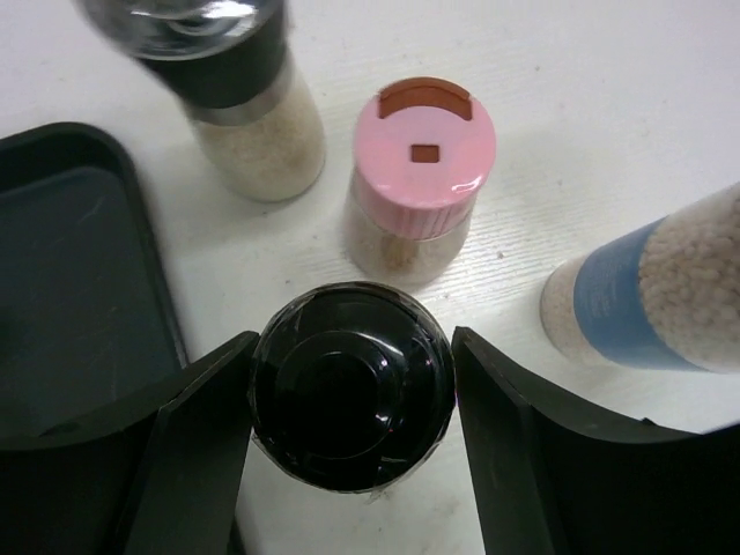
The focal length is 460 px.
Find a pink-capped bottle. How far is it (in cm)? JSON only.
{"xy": [424, 138], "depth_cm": 14.4}
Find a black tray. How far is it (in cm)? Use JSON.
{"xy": [90, 334], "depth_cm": 23.9}
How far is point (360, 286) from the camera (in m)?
0.140
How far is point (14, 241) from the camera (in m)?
0.247
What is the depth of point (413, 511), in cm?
22.6
